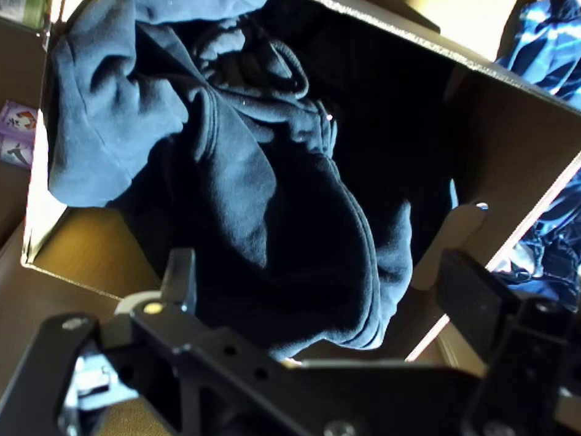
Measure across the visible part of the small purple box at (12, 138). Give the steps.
Real span ~ 8.4 cm
Edge pixels: (10, 163), (16, 103)
Span in pixels = sqrt((16 - 10)**2 + (163 - 103)**2) = 60 px
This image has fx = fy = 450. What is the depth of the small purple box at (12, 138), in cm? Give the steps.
Distance from the camera = focal length * real span / span in pixels = 450 * 8.4 / 60 = 63.0 cm
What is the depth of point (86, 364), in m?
0.10
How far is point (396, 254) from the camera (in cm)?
39.2
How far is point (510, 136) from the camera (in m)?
0.39
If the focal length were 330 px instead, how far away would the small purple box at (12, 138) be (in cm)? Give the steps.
Distance from the camera = focal length * real span / span in pixels = 330 * 8.4 / 60 = 46.2 cm
